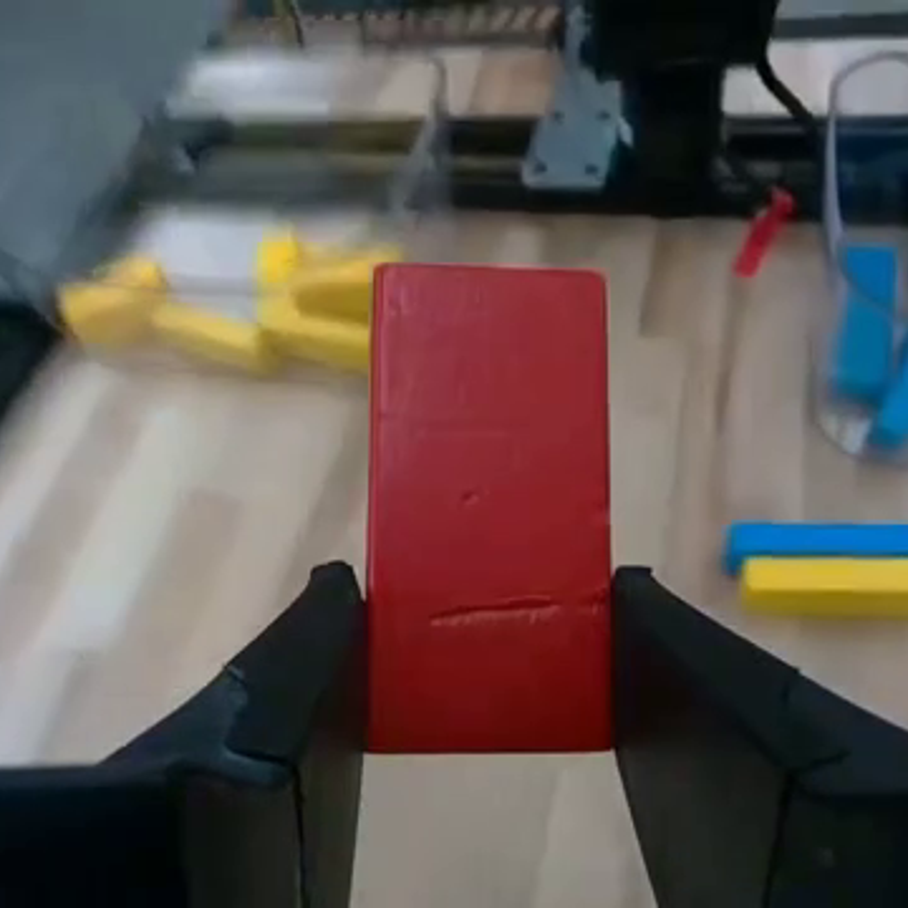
If the yellow block at (x=820, y=588) were pushed to the red block at (x=490, y=424), would it move closer to the viewer or farther from the viewer? Closer.
In the picture, does the path from the yellow block at (x=820, y=588) to the red block at (x=490, y=424) go down or up? Up.
Taking the red block at (x=490, y=424) as the fixed target, in which direction, right or left, must the yellow block at (x=820, y=588) travel within the frame? Left.
